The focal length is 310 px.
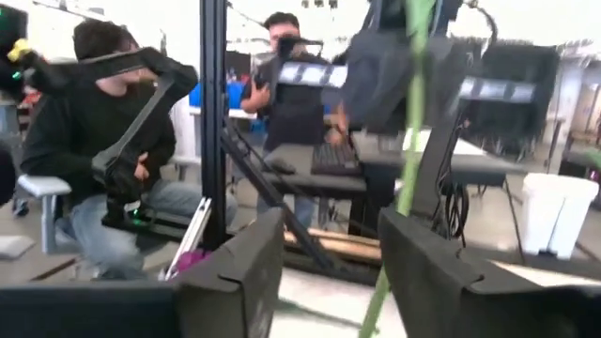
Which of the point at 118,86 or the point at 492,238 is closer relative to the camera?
the point at 118,86

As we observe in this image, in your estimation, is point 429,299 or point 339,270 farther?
point 339,270

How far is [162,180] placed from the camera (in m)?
1.379

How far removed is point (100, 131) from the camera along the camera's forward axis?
3.892 ft

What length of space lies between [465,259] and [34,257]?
2425 millimetres

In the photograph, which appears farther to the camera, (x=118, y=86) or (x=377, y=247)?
(x=118, y=86)

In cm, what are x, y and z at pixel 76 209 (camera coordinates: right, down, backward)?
(-88.5, 15.1, -116.7)

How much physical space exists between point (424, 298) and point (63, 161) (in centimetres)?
141.0

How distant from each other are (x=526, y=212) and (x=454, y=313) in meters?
2.776

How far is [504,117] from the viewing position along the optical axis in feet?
0.692

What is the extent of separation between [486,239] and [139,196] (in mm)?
2721

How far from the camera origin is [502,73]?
20.9 cm

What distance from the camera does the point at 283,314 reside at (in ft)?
1.414

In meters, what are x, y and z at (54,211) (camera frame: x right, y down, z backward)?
(-1.018, 0.167, -1.225)

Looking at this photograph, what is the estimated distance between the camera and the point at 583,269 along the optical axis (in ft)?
7.111

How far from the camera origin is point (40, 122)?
1092 millimetres

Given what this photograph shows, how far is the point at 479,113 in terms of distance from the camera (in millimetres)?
217
